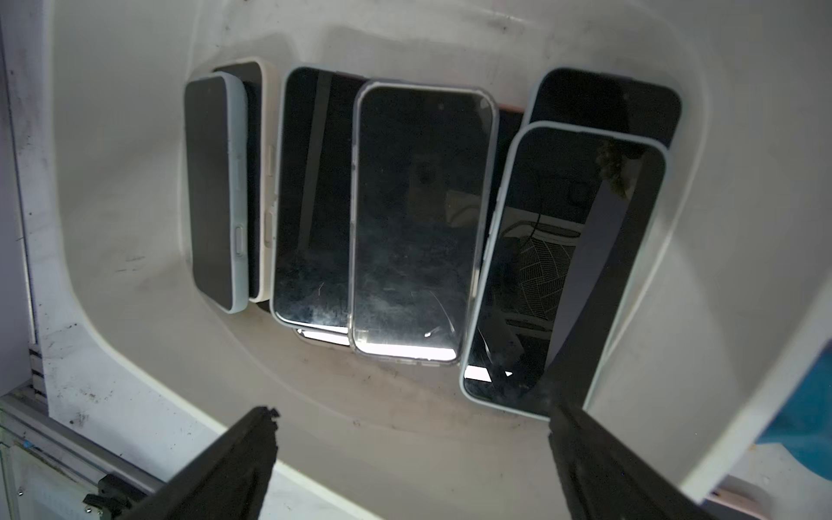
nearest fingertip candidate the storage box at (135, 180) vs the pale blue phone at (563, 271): pale blue phone
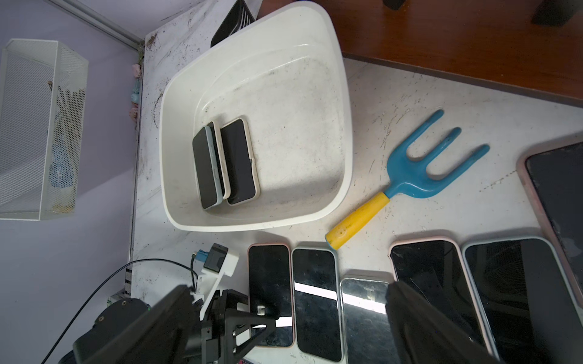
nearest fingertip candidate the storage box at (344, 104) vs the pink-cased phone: storage box
